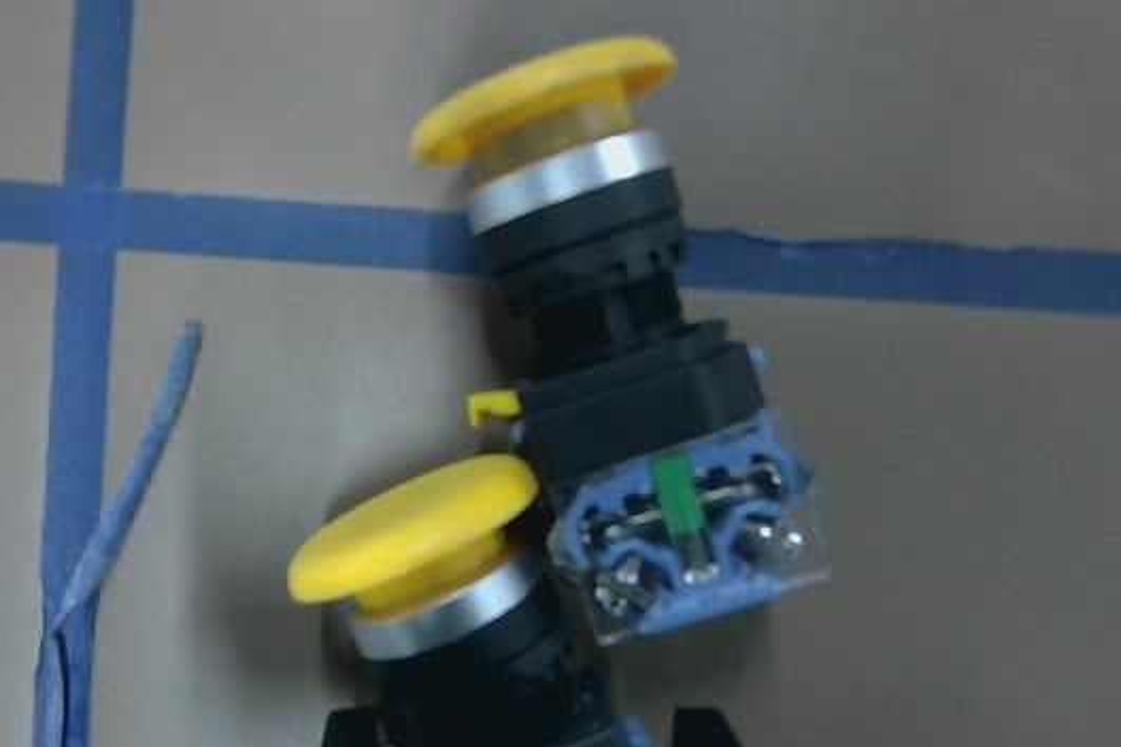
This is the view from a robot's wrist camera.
Please report the distance between the lens and the yellow button located at 420,541.
Options: 13 cm | 18 cm | 37 cm | 26 cm
13 cm
Next: overall length of the yellow button located at 420,541.
Options: 4 cm | 6 cm
4 cm
